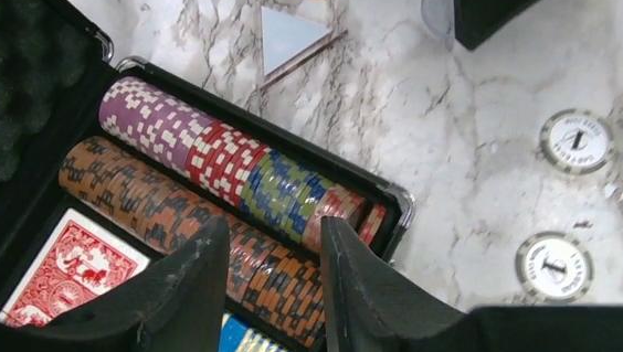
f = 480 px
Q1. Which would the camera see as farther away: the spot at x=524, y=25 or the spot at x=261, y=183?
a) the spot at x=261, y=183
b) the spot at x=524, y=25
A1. b) the spot at x=524, y=25

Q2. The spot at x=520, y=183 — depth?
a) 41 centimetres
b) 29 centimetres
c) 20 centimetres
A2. b) 29 centimetres

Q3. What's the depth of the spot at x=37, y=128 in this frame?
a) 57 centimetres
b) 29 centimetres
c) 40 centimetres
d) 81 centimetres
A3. b) 29 centimetres

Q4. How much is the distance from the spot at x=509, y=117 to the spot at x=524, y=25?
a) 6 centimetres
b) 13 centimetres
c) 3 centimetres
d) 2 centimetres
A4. a) 6 centimetres

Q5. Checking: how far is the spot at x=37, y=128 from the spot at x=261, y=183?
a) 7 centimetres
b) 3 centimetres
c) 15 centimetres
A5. c) 15 centimetres

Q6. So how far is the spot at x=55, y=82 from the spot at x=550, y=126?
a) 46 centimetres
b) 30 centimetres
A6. b) 30 centimetres

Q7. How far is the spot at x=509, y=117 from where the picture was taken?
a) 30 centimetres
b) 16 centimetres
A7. a) 30 centimetres

